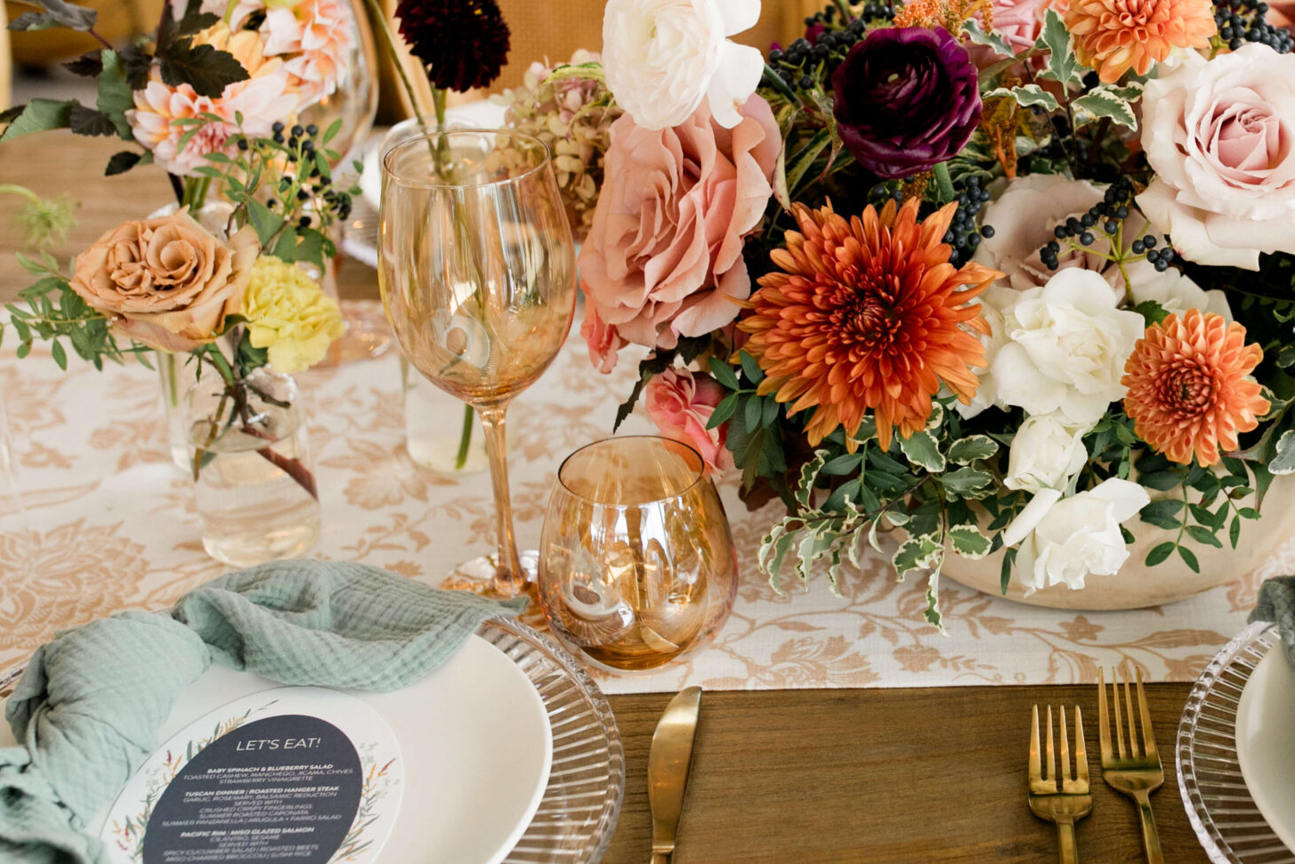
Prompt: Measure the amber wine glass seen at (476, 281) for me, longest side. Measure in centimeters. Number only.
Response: 21.0

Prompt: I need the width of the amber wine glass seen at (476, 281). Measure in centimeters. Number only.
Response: 8.6

